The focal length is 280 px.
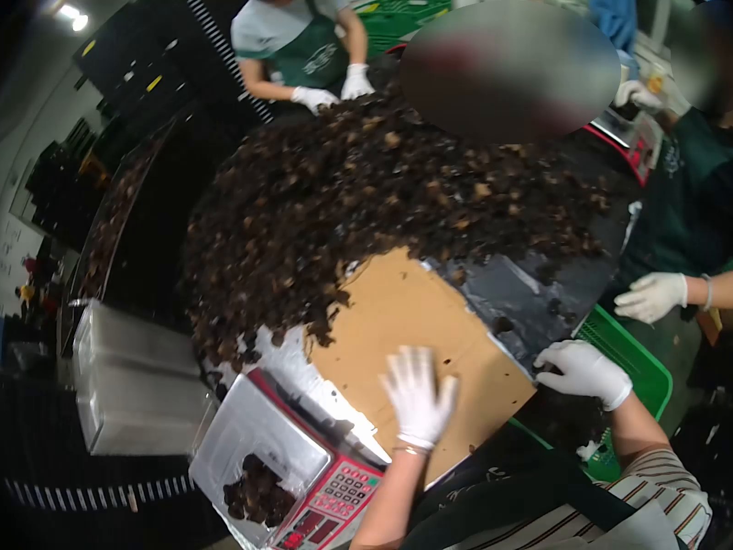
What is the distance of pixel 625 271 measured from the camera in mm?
468

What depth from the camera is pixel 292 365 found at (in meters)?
0.514

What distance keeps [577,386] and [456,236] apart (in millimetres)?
332

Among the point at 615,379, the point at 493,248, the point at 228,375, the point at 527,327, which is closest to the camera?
the point at 615,379

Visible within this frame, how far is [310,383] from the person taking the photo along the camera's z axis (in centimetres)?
48.9

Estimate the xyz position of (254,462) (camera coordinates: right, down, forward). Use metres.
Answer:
(-0.170, 0.268, 0.320)

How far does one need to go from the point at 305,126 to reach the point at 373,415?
0.616m

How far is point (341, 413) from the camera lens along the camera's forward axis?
461 millimetres

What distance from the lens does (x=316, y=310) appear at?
52.0cm

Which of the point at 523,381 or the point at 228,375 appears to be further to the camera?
the point at 228,375

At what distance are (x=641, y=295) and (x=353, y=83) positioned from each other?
34.31 inches

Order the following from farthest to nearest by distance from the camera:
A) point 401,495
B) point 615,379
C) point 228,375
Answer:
1. point 228,375
2. point 401,495
3. point 615,379

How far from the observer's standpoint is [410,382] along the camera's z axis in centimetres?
39.1

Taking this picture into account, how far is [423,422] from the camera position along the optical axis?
1.141 feet

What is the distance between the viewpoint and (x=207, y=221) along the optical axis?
53.9 centimetres

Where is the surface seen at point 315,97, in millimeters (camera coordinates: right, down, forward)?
(-161, -521, 703)

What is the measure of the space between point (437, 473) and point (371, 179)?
1.780 feet

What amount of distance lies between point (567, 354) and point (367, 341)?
33.1cm

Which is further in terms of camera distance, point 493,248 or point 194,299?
point 194,299

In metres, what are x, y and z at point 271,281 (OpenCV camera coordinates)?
(-0.186, 0.011, 0.531)

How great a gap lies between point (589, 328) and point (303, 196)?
879mm

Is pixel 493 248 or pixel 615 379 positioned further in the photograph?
pixel 493 248

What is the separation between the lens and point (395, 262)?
529 mm
